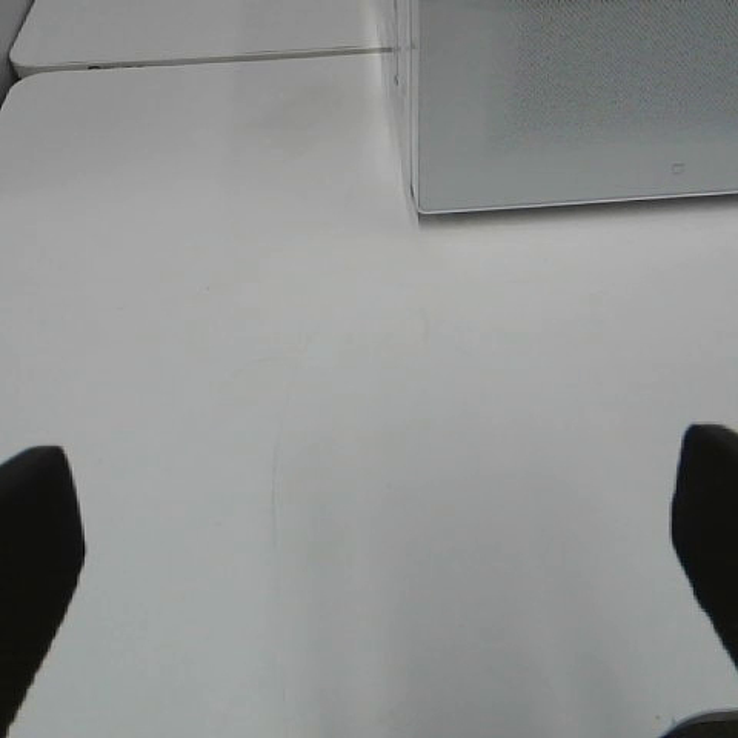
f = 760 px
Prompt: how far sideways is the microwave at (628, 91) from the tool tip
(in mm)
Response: The horizontal offset in the image from the tool tip to the microwave at (628, 91) is 156mm to the right.

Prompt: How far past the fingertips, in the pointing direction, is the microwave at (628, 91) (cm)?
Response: For the fingertips to be even with the microwave at (628, 91), the arm must advance 38.0cm.

